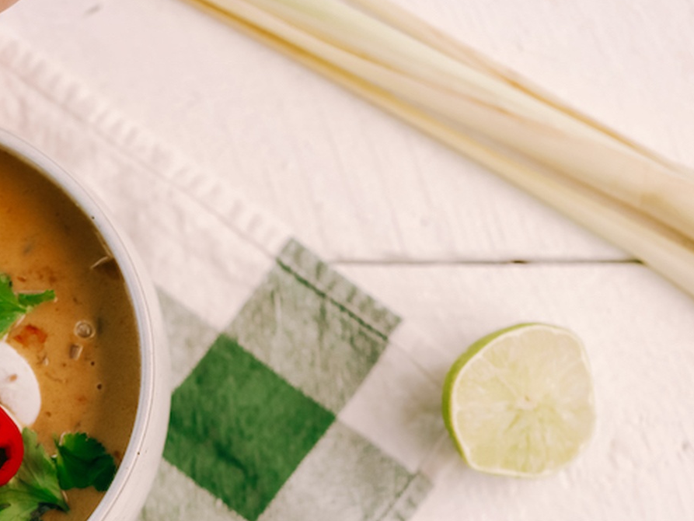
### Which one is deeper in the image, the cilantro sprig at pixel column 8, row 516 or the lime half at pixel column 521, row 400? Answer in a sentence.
Comparing the cilantro sprig at pixel column 8, row 516 and the lime half at pixel column 521, row 400, the more distant object is the lime half.

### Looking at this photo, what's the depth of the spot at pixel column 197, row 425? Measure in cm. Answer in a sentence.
The camera sees the spot at pixel column 197, row 425 at a depth of 43 centimetres.

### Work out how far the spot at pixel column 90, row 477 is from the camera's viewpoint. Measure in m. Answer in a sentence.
From where the picture was taken, the spot at pixel column 90, row 477 is about 0.35 metres away.

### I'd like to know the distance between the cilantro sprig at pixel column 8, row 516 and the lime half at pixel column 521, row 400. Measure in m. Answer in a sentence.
Measured in 3D, the distance from the cilantro sprig at pixel column 8, row 516 to the lime half at pixel column 521, row 400 is 0.18 metres.

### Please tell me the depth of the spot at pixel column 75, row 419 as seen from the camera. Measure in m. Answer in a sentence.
Looking through the camera, the spot at pixel column 75, row 419 is about 0.36 metres away.

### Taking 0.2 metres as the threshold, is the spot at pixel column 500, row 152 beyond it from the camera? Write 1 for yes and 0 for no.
1

